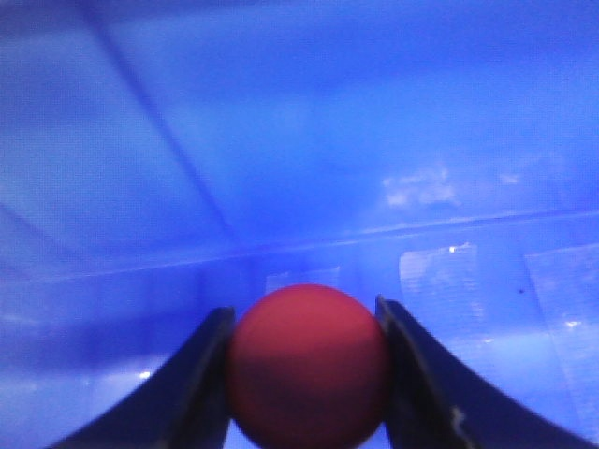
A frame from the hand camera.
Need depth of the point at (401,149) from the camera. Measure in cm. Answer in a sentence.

Measured from the camera, the point at (401,149) is 14.4 cm away.

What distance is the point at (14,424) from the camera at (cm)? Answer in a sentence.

The estimated depth of the point at (14,424) from the camera is 17.6 cm.

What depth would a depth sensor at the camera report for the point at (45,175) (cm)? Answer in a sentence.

By my estimate, the point at (45,175) is 14.0 cm from the camera.

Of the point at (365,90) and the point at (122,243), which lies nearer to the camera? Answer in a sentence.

In the comparison between the point at (365,90) and the point at (122,243), the closer to the camera is the point at (365,90).

